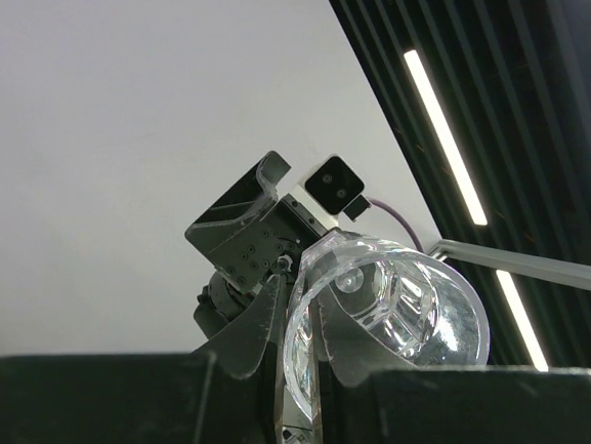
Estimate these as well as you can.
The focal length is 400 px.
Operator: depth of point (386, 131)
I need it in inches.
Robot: 37.0 in
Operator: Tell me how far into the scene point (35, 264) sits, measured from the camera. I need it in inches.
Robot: 27.5 in
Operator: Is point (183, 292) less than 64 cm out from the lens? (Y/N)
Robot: N
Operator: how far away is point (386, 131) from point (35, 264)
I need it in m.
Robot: 0.771 m
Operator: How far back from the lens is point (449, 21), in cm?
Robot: 215.5 cm
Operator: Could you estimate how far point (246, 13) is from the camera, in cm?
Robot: 79.8 cm
